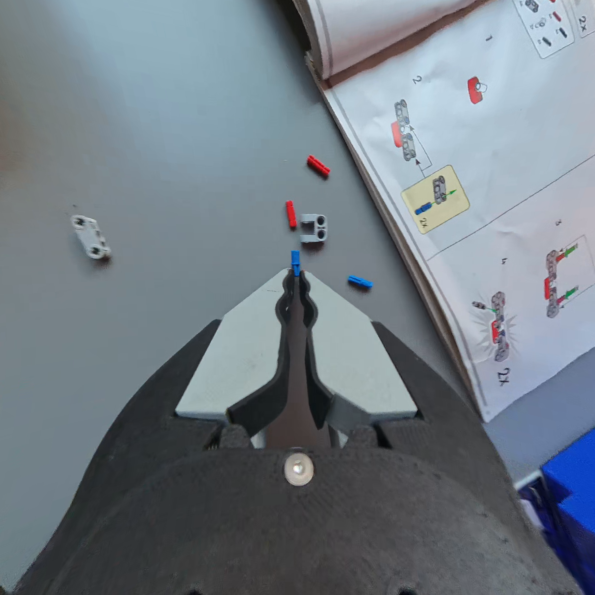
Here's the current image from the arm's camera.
Q: How far from the grey tabletop at pixel column 161, row 129 is the point at column 160, row 209? Measure in cm. Number only.
A: 4.4
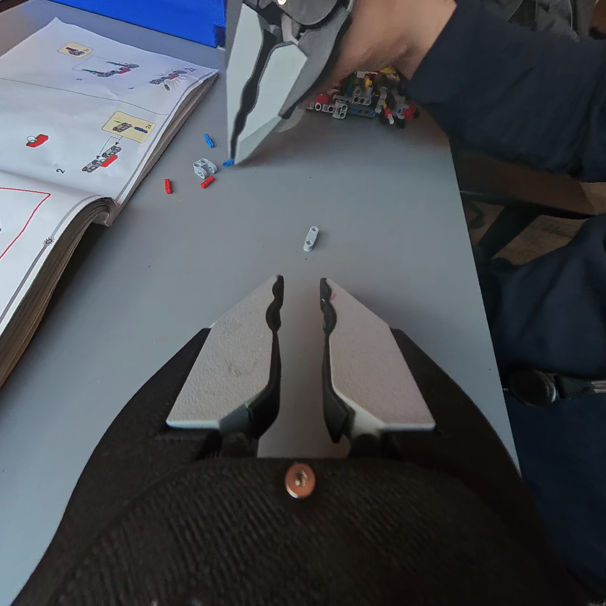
Q: How far from the point at column 436, row 337 is the small grey two-hole link at pixel column 311, row 238? Measure in cm. Number only.
A: 12.8
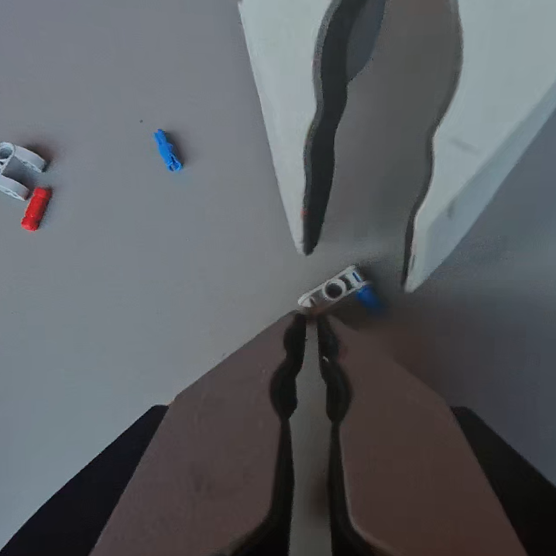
Q: How far from the grey table at pixel column 116, row 378 is the point at column 250, row 73? Measure in cm. Number only.
A: 12.2
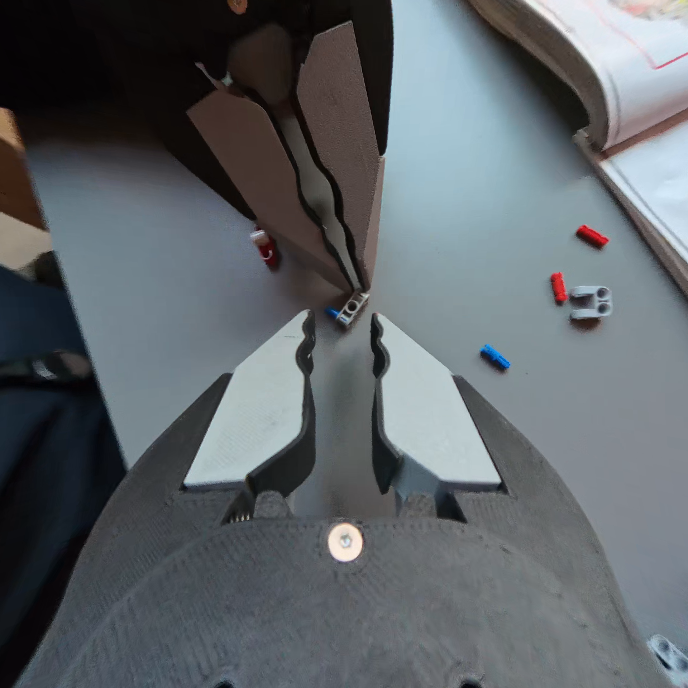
Q: How far from the point at column 682, row 519 is the connector at pixel column 352, row 308? Measure in cm. Number only.
A: 18.9
